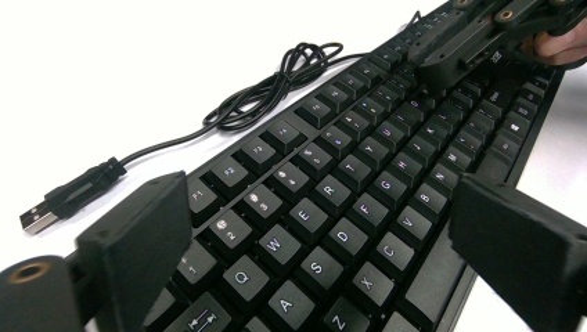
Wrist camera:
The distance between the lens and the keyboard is 12 cm.
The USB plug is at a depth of 14 cm.
